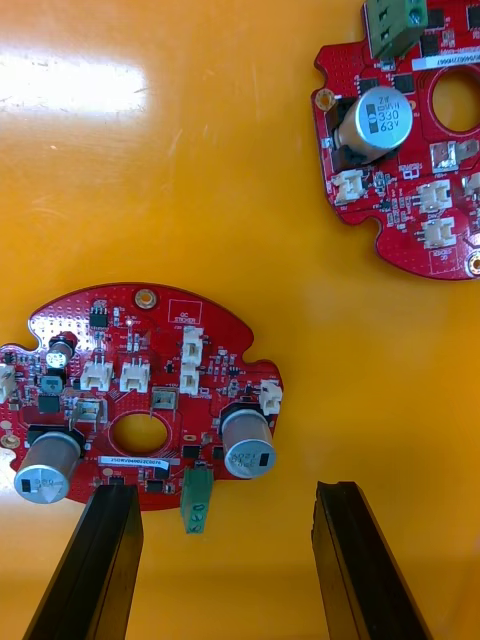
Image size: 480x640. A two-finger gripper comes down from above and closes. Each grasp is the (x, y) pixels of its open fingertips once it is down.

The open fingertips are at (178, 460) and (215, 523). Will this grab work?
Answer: Yes

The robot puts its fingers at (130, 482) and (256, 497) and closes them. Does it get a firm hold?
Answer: Yes

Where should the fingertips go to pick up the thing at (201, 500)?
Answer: [[151, 486], [236, 496]]

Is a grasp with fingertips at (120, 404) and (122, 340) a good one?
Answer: Yes

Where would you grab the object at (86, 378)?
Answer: [[115, 411], [118, 332]]

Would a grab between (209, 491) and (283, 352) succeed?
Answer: No

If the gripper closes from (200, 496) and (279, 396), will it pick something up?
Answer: No

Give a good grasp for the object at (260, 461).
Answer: [[188, 446], [300, 422]]

